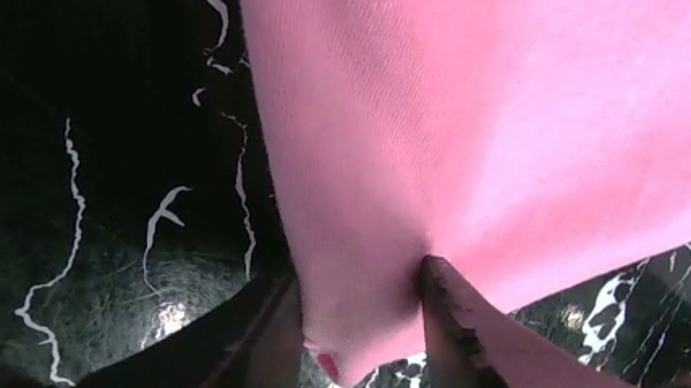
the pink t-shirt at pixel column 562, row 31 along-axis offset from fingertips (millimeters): 33
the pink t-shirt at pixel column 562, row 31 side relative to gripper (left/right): right
